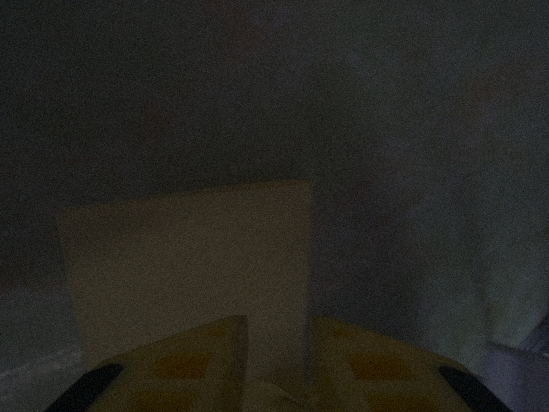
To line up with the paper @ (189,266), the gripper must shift left.
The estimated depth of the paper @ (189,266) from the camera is 13.3 centimetres.
